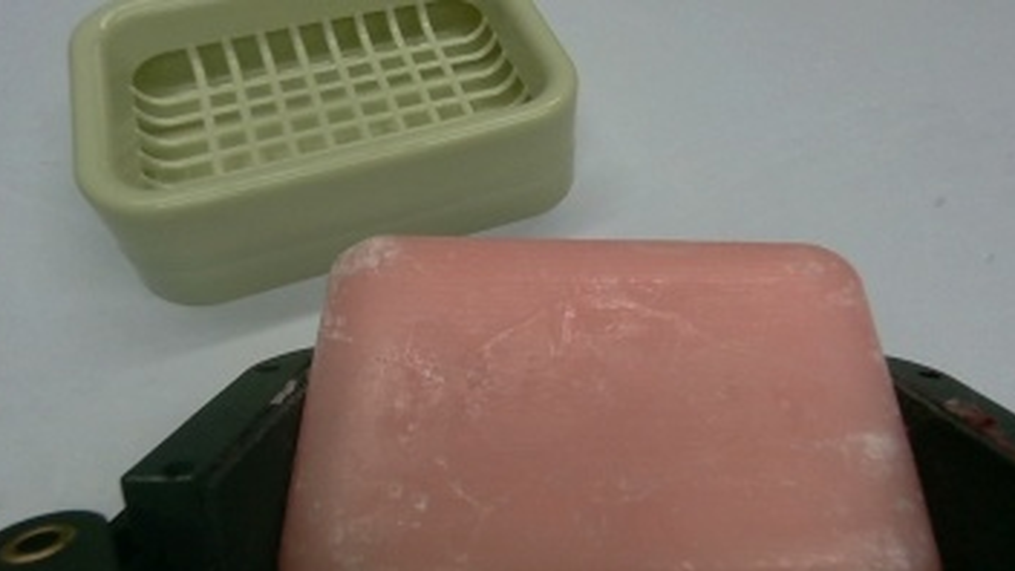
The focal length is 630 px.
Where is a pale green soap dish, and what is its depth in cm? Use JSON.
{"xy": [298, 125], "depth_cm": 17.5}
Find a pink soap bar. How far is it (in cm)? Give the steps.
Location: (604, 462)
Edge pixels: (302, 436), (907, 441)
Span in pixels = sqrt((907 - 302)**2 + (441 - 436)**2) = 605 px
Physical span ~ 7.1 cm
Depth = focal length * physical span / span in pixels = 630 * 7.1 / 605 = 7.4 cm
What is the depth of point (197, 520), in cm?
6.2
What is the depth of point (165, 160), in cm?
16.6
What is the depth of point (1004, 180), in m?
0.19
